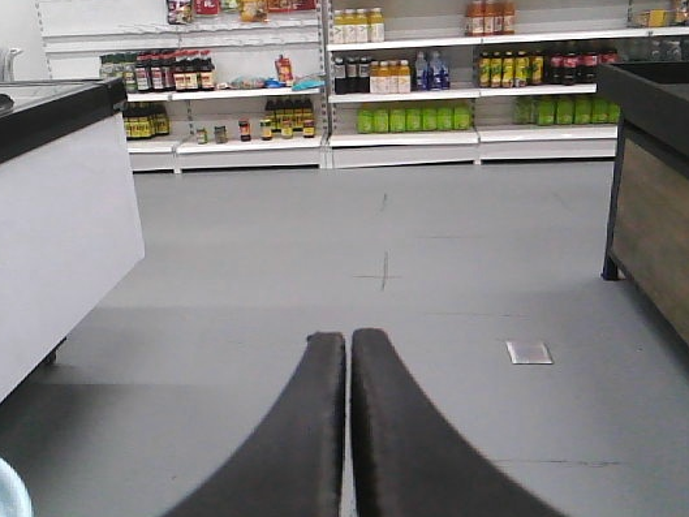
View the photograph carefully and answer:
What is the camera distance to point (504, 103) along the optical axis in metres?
3.985

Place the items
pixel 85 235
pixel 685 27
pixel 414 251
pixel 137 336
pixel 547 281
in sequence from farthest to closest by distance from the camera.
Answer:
pixel 685 27, pixel 414 251, pixel 547 281, pixel 137 336, pixel 85 235

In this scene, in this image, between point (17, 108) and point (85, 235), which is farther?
point (85, 235)

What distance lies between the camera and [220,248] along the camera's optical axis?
280.3 centimetres

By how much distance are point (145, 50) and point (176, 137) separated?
0.582 meters

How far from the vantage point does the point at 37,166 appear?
1338mm

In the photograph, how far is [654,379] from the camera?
1778 mm

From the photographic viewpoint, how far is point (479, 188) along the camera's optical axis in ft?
11.211

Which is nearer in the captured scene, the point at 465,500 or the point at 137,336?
the point at 465,500

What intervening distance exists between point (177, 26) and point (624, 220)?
3.014 metres

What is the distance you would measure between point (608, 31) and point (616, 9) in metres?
0.341

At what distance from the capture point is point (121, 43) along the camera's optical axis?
4.067 metres

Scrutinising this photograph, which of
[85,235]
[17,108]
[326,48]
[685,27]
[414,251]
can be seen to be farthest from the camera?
[326,48]

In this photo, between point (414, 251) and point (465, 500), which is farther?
point (414, 251)

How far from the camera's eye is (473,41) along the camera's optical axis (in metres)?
3.624

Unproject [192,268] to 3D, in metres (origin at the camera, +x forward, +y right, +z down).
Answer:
(2.612, -0.617, 0.041)

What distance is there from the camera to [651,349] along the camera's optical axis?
6.273 ft

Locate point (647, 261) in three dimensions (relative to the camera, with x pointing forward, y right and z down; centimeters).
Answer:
(194.1, 90.0, 0.6)

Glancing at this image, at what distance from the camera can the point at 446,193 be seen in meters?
3.352

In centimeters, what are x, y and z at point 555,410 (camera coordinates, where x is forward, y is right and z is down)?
(167.2, 53.2, 38.4)

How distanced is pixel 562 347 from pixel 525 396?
28.7 centimetres

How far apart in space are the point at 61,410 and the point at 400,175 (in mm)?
2366

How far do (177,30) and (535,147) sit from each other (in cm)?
232.1
